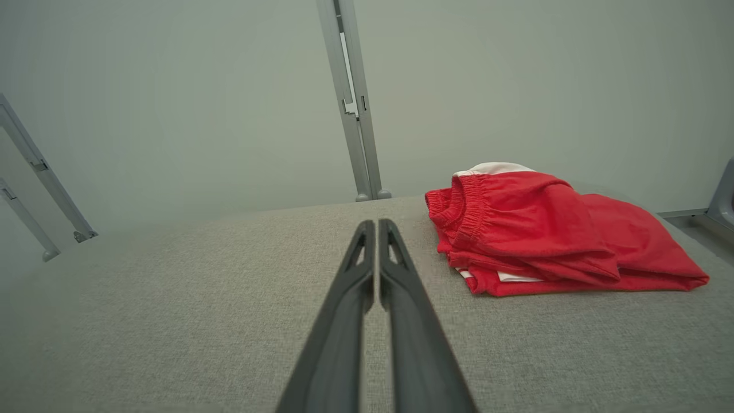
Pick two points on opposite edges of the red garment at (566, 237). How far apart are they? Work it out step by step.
True span ≈ 10.8 cm
Edge pixels: (565, 182), (568, 291)
Span in the image = √((568 - 565)² + (291 - 182)²) = 109 px
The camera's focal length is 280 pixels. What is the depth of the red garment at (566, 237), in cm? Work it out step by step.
Distance = focal length × true span / span in the image = 280 × 10.8 / 109 = 27.7 cm
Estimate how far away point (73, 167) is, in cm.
76.9
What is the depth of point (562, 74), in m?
0.61
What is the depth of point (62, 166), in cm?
76.8
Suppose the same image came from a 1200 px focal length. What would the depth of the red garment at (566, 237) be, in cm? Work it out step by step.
Distance = focal length × true span / span in the image = 1200 × 10.8 / 109 = 118.9 cm
